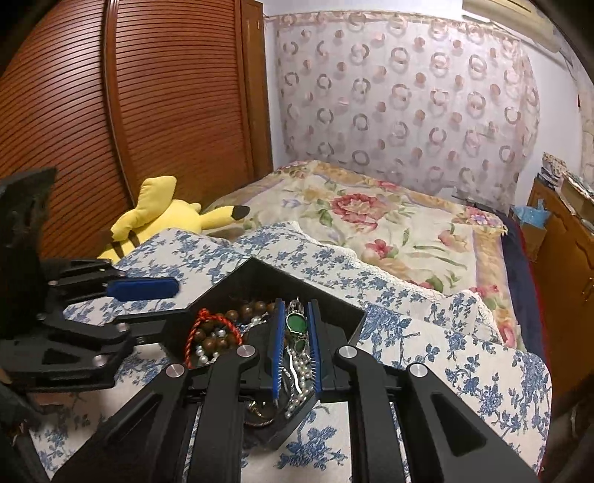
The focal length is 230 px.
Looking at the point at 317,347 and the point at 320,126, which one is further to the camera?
the point at 320,126

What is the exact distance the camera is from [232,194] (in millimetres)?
1045

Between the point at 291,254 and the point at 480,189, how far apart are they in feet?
5.742

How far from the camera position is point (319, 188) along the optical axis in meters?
1.134

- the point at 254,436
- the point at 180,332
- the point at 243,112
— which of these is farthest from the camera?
the point at 243,112

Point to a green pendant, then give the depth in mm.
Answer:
(295, 324), 109 mm

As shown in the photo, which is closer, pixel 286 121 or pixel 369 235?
pixel 369 235

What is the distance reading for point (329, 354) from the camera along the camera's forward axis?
0.080 m

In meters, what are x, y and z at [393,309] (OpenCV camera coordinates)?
(0.246, 0.147, 0.527)

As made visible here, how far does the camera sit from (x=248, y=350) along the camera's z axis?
0.078m

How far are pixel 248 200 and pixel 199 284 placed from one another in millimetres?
754

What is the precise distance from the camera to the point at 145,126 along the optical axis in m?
0.629

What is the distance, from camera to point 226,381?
6.2cm

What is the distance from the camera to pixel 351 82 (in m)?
1.454

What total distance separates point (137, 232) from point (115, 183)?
0.307 meters

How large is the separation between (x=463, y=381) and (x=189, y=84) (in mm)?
1186

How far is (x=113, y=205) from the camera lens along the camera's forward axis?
0.650m

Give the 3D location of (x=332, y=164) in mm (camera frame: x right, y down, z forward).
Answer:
(339, -795, 1986)
